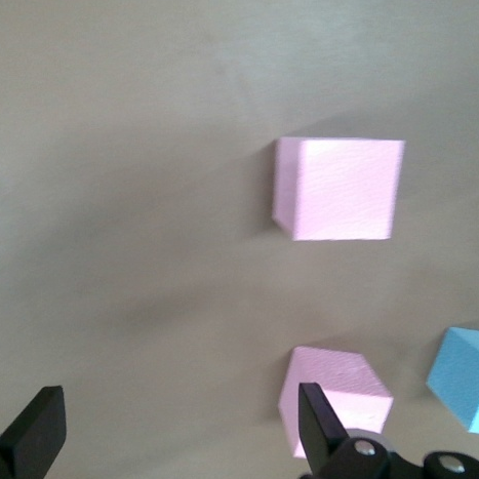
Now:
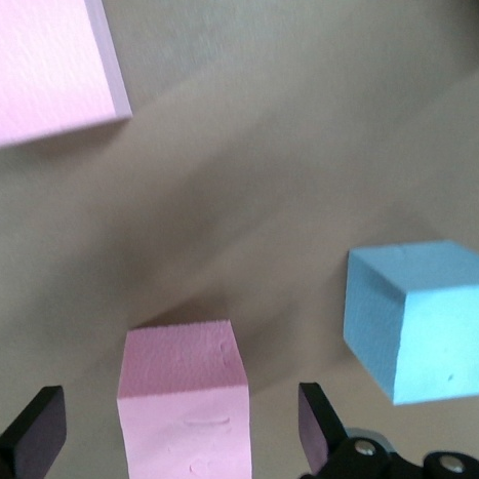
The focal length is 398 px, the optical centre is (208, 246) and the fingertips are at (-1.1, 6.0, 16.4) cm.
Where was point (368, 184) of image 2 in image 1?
[472, 290]
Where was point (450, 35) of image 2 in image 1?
out of view
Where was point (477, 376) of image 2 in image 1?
out of view
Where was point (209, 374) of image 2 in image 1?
[360, 386]
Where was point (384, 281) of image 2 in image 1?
[477, 353]
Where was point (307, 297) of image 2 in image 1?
[411, 351]
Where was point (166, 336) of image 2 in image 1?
[325, 356]
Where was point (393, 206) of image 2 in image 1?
out of view
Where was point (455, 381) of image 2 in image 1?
out of view
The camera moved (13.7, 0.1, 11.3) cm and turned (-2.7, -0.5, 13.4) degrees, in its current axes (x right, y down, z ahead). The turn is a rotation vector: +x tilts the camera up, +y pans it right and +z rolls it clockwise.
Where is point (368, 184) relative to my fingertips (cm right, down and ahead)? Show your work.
Match in image 1: (472, 290)
Lens distortion: small
Without the rotation = (472, 290) rotated by (2.7, 0.5, -13.4) degrees = (478, 208)
Shift in x = 478 - 368 = 110 px
Pixels from centre = 478 - 208 = 270 px
Depth = (focal length * move right - pixels from centre * move ahead) / shift = (398 * 13.7 - 270 * 11.3) / 110 = (5452.6 - 3051) / 110 = 2401.6 / 110 = 21.8 cm
Right of the camera = (x - centre x) * depth / focal length = (368 - 208) * 21.8 / 398 = 8.8 cm
Down from the camera = (y - centre y) * depth / focal length = (184 - 246) * 21.8 / 398 = -3.4 cm
From the fingertips = (right, down, depth) - fingertips = (8.8, -3.4, 21.8) - (-1.1, 6.0, 16.4) = (9.9, -9.4, 5.4) cm
If I closed now, would that point be between the fingertips? no
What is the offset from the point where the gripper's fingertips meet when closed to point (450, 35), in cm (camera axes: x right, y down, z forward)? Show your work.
Match in image 1: out of view, so can't triangulate
Depth by eye ≈ 19.1 cm
Right of the camera ≈ 11.8 cm
Down from the camera ≈ -10.3 cm
From the fingertips = (right, down, depth) - fingertips = (11.8, -10.3, 19.1) - (-1.1, 6.0, 16.4) = (12.9, -16.3, 2.7) cm
If I closed now, would that point be between the fingertips? no
